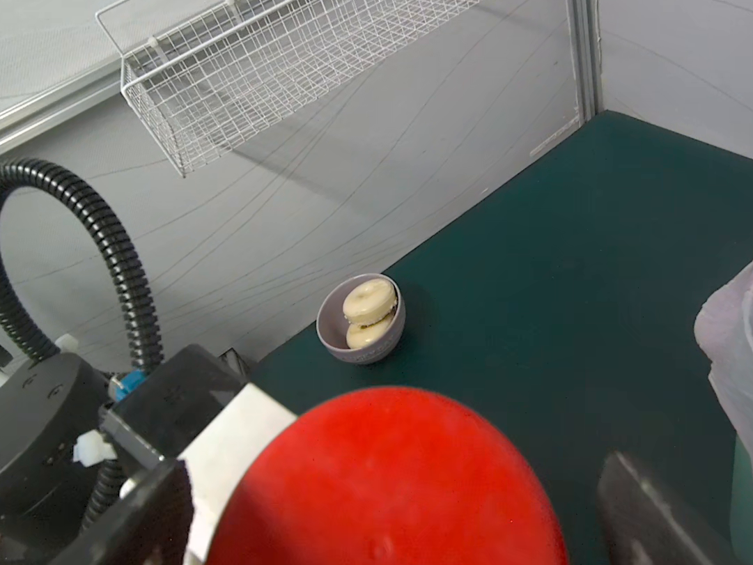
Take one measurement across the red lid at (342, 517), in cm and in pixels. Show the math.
Real size ≈ 6.1 cm
Edge pixels: (221, 517), (555, 517)
Size in the image = 555 - 221 = 334 px
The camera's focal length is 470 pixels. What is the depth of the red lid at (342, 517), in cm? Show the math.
Depth = focal length × real size / size in the image = 470 × 6.1 / 334 = 8.6 cm
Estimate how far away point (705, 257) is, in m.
0.569
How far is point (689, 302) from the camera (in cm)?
53.3
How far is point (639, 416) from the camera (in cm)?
46.3
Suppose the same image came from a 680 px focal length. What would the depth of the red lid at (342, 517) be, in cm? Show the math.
Depth = focal length × real size / size in the image = 680 × 6.1 / 334 = 12.4 cm
